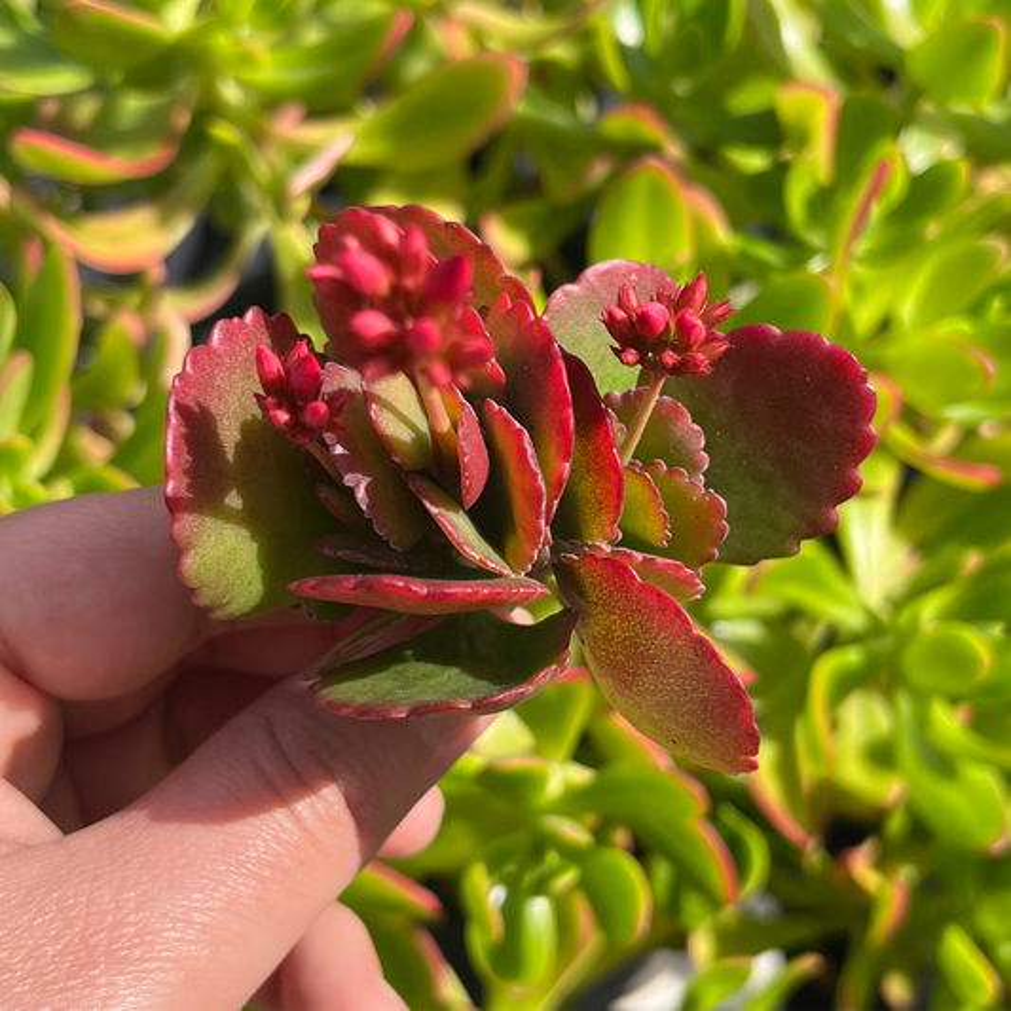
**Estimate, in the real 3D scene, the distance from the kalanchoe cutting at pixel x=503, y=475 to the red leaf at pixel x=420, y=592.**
2.2 cm

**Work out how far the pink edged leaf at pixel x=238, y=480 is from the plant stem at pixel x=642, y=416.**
4.9 cm

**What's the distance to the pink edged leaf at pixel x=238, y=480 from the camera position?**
18.6 cm

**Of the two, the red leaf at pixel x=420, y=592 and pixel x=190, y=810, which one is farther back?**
pixel x=190, y=810

